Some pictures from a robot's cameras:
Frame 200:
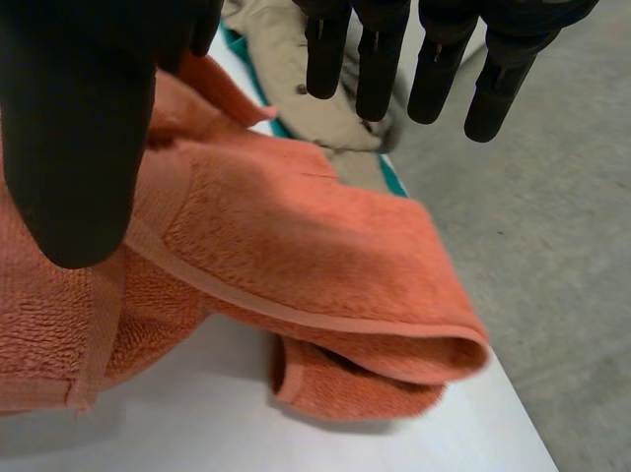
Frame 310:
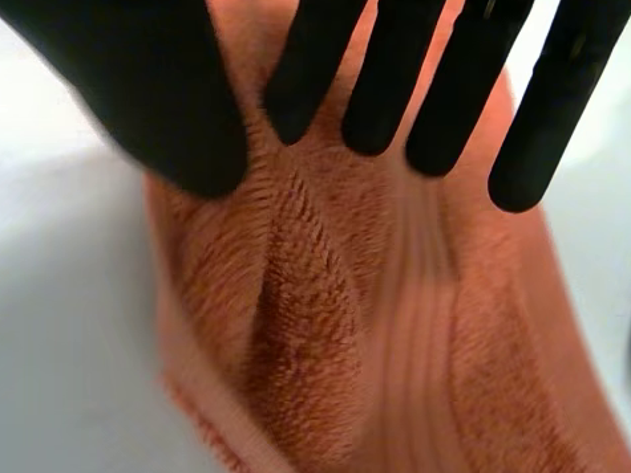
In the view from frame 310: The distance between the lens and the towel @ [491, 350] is 0.151 m.
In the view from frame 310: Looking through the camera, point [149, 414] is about 0.113 m away.
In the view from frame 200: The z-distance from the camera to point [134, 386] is 0.167 m.
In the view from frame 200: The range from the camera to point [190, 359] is 0.191 m.
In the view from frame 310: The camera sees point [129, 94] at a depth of 0.065 m.
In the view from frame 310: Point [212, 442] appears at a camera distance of 0.112 m.
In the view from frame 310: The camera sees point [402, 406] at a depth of 0.131 m.
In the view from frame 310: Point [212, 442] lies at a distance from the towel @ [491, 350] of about 0.083 m.
